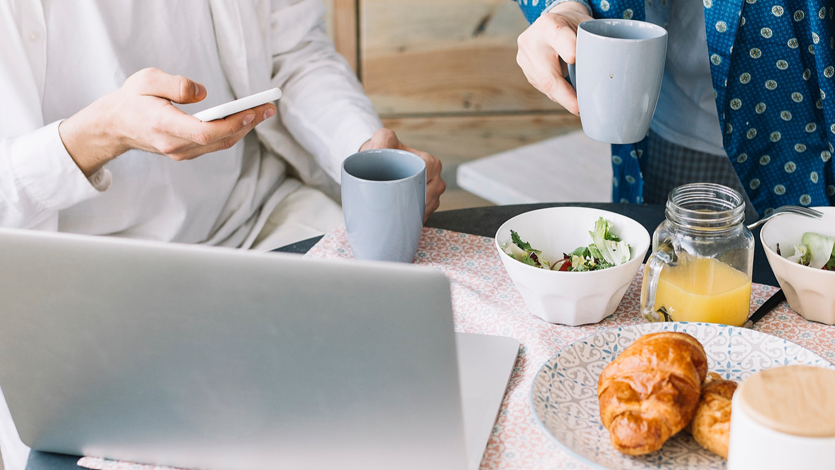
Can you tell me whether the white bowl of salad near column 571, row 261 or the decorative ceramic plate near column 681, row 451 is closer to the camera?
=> decorative ceramic plate
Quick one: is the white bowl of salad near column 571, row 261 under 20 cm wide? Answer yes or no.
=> Yes
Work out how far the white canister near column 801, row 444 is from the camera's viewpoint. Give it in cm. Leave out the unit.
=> 76.1
